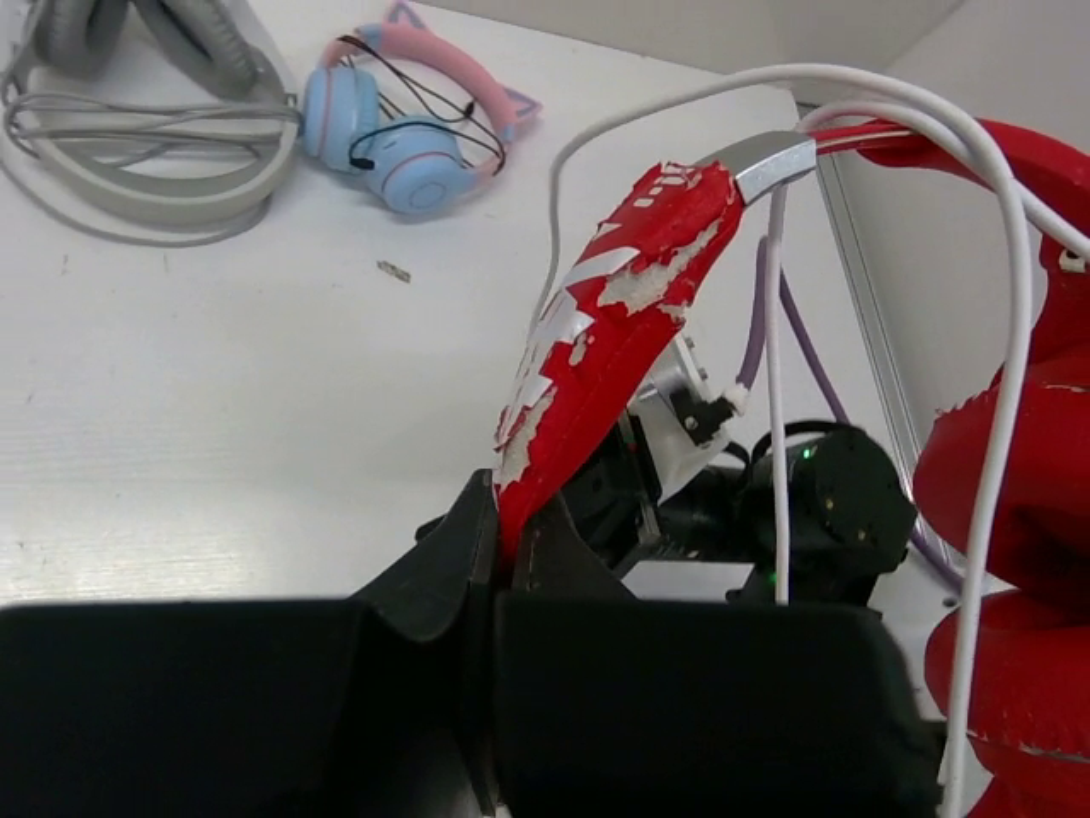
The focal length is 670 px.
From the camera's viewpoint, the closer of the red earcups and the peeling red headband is the peeling red headband.
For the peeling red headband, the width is 0.02 m.
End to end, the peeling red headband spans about 0.06 m.
